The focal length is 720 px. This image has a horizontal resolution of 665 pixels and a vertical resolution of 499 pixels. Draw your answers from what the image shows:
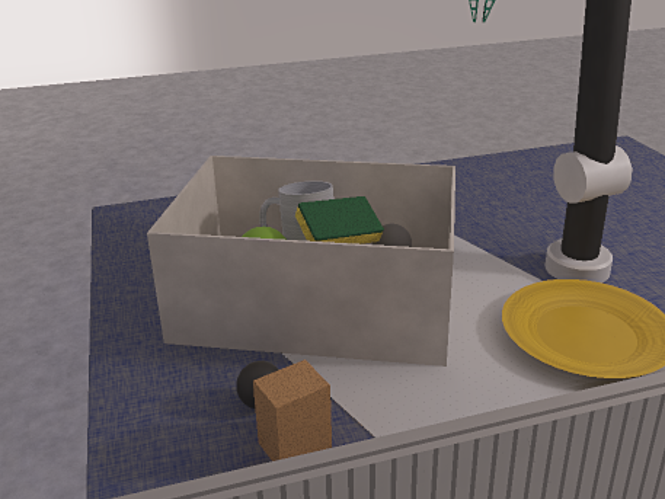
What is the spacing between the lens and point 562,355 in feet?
3.088

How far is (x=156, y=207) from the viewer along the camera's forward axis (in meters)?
1.366

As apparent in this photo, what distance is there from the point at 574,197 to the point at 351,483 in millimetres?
714

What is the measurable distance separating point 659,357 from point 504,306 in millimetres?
207

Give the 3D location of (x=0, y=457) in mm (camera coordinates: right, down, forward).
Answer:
(-889, 557, 1973)

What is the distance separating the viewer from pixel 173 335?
0.982 meters

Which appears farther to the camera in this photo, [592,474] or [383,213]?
[383,213]

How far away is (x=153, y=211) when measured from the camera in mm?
1350

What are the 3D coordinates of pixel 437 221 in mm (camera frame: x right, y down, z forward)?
(162, -43, 1120)

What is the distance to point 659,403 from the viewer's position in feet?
1.635

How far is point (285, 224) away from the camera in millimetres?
1065

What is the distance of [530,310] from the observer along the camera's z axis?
102.3cm

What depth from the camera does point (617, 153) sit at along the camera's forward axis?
1032 millimetres

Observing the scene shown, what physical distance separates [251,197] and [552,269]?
0.483m

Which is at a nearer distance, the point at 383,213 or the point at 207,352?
the point at 207,352

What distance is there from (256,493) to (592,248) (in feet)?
2.616
